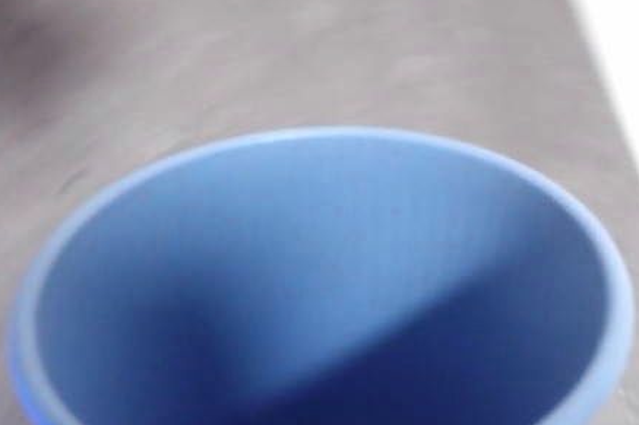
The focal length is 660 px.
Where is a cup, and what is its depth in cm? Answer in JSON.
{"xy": [318, 355], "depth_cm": 13.9}
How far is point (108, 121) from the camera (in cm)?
29.4
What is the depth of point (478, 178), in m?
0.107
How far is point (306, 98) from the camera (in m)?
0.383
